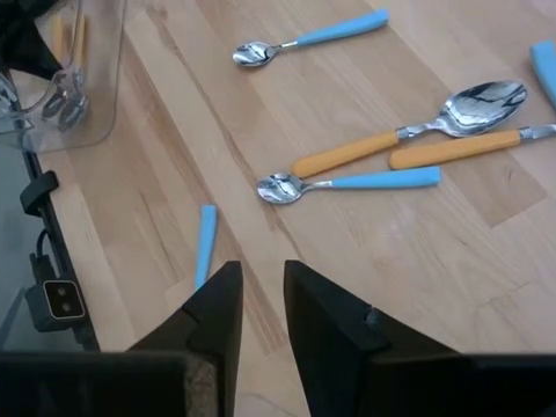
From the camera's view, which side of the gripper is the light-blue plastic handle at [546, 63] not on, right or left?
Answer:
Left
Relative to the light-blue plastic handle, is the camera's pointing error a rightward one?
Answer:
No
